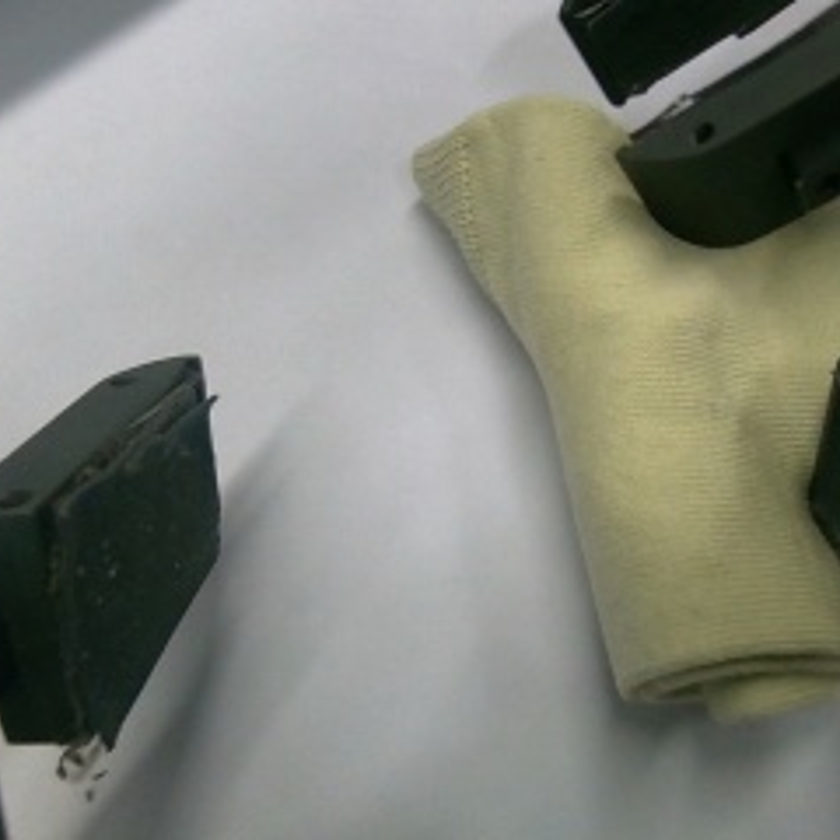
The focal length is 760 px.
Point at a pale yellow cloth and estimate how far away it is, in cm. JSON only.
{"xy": [684, 341], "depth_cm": 9.9}
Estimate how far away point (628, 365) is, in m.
0.098
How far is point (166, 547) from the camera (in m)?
0.079
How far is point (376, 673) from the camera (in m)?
0.103
